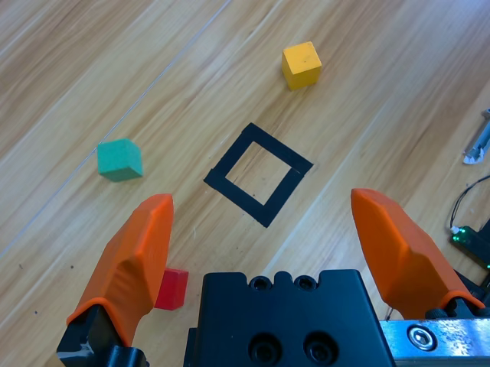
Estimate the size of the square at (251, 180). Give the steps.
True span: about 10.0 cm
Edges: (235, 203), (280, 142)
Span in pixels = sqrt((280 - 235)^2 + (203 - 142)^2) = 76 px
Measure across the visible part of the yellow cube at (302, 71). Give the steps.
True span: about 5.2 cm
Edges: (295, 46), (307, 85)
Span in pixels = sqrt((307 - 295)^2 + (85 - 46)^2) = 41 px
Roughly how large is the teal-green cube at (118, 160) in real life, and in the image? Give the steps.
True span: about 5.6 cm
Edges: (98, 164), (141, 156)
Span in pixels = sqrt((141 - 98)^2 + (164 - 156)^2) = 44 px
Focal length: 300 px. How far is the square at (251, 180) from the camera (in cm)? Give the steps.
Distance = focal length * true span / span in pixels = 300 * 10.0 / 76 = 39.5 cm
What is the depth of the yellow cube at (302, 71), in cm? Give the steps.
Distance = focal length * true span / span in pixels = 300 * 5.2 / 41 = 38.0 cm
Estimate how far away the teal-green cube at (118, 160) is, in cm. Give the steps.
Distance = focal length * true span / span in pixels = 300 * 5.6 / 44 = 38.2 cm
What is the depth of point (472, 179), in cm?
36.5
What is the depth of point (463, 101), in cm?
39.2
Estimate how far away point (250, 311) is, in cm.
7.1
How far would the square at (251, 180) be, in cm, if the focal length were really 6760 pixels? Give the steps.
Distance = focal length * true span / span in pixels = 6760 * 10.0 / 76 = 889.5 cm
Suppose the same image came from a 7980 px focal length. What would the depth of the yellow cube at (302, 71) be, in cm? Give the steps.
Distance = focal length * true span / span in pixels = 7980 * 5.2 / 41 = 1012.1 cm
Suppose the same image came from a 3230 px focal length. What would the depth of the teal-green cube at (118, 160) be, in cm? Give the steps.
Distance = focal length * true span / span in pixels = 3230 * 5.6 / 44 = 411.1 cm
